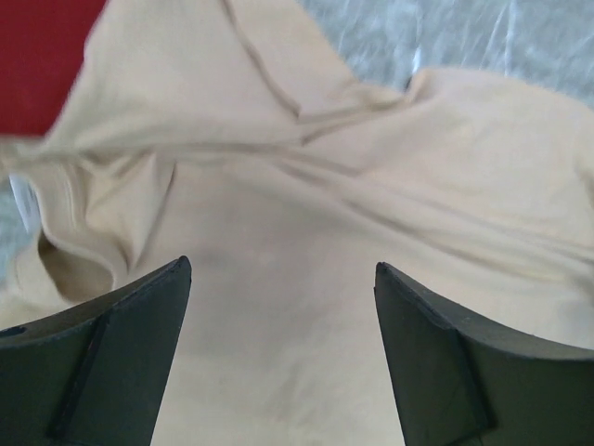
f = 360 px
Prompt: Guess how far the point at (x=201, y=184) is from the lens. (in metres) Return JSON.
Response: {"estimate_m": 0.238}

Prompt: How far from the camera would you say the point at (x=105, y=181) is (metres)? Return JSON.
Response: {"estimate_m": 0.218}

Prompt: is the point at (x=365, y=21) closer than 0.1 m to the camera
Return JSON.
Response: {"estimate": false}

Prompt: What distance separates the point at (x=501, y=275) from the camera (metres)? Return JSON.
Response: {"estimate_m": 0.342}

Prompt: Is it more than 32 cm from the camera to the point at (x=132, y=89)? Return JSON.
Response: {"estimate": false}

